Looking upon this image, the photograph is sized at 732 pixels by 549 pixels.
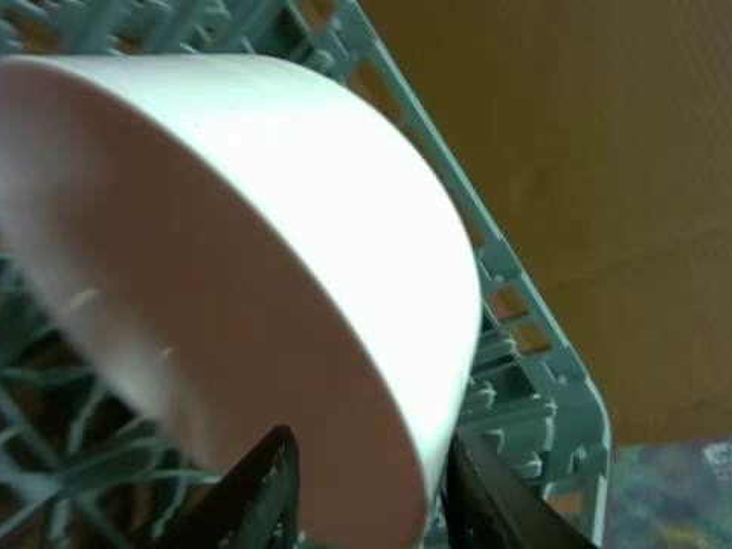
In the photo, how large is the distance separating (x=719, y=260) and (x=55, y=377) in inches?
19.63

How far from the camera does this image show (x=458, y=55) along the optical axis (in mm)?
458

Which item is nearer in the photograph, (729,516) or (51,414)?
(51,414)

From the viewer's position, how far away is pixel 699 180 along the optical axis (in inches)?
16.29

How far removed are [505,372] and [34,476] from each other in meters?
0.310

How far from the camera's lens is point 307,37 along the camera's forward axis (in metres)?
0.343

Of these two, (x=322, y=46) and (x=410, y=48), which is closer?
(x=322, y=46)

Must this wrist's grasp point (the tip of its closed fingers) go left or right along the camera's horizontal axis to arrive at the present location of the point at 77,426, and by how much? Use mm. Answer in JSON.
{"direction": "left", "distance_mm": 116}

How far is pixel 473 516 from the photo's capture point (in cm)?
7.6

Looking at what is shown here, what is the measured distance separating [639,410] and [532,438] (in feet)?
0.741

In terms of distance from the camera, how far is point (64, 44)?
22.9 centimetres

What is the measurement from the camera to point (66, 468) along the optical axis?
19.0cm

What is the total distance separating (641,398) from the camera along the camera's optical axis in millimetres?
518

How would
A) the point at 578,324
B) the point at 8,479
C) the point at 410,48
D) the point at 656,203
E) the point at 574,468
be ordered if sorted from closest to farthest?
1. the point at 8,479
2. the point at 574,468
3. the point at 656,203
4. the point at 410,48
5. the point at 578,324

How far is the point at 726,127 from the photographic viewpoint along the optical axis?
0.391m

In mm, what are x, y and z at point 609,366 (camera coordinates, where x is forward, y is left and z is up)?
(520, -258, -98)

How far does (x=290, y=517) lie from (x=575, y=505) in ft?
0.922

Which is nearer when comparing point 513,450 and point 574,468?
point 574,468

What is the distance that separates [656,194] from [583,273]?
3.93 inches

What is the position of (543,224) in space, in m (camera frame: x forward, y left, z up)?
(0.490, -0.177, 0.049)

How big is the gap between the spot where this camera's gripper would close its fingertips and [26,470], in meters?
0.157

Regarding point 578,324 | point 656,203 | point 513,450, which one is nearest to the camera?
point 513,450

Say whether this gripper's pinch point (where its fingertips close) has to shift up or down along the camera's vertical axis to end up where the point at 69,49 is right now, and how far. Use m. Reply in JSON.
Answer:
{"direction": "up", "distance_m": 0.139}

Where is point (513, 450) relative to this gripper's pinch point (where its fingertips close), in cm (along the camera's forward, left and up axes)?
(28.0, -11.1, -9.9)

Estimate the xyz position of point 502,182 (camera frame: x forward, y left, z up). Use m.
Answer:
(0.490, -0.136, 0.092)

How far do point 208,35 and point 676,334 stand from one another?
0.481 metres

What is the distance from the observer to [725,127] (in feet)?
1.284
